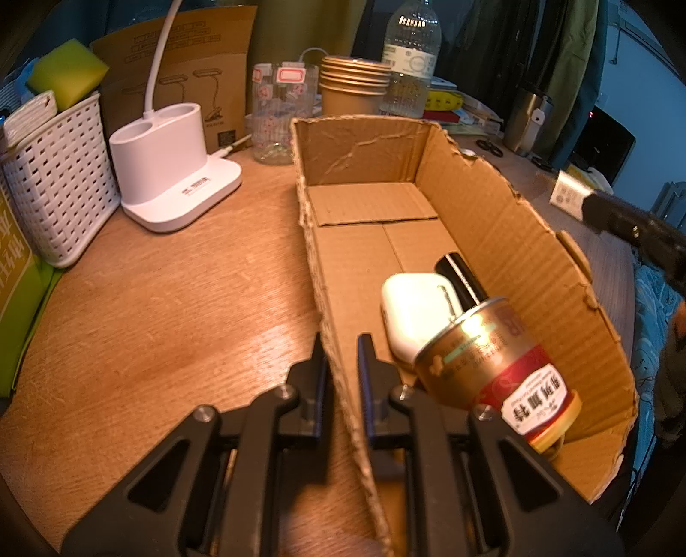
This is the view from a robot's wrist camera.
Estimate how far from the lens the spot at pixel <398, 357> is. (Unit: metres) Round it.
about 0.13 metres

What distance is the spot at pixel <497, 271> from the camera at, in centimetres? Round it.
about 15 centimetres

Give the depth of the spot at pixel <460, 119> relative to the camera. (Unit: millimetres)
about 435 millimetres

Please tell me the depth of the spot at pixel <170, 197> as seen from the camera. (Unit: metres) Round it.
about 0.18 metres

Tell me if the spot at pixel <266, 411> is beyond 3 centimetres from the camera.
yes

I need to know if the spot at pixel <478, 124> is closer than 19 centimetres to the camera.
no

